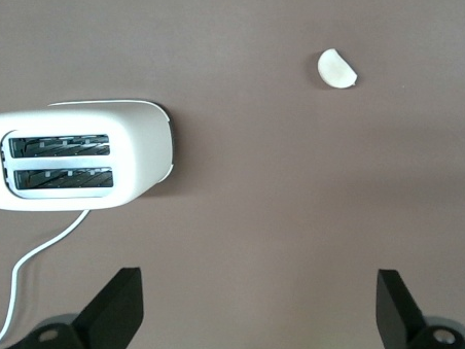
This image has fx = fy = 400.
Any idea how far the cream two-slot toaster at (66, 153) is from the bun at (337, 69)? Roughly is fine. The 3D distance between the cream two-slot toaster and the bun comes to 40 cm.
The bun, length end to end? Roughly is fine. At its longest, the bun measures roughly 6 cm.
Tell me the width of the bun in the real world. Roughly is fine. The bun is approximately 4 cm in width.
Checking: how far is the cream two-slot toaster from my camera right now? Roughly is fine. Measured from the camera, the cream two-slot toaster is 54 cm away.
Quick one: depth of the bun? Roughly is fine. The camera depth at the bun is 61 cm.
